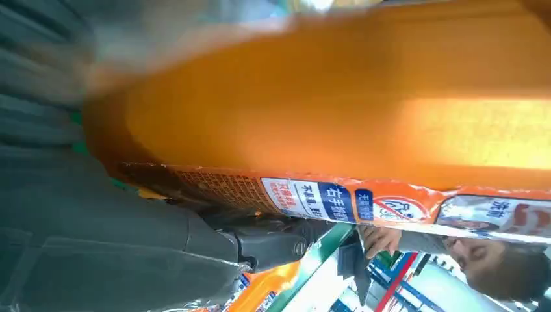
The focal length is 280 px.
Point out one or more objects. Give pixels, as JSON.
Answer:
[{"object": "blurred bottle", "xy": [338, 110]}]

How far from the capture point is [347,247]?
0.84 meters

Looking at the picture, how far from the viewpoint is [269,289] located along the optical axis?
1.284 ft

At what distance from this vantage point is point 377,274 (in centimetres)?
233.3
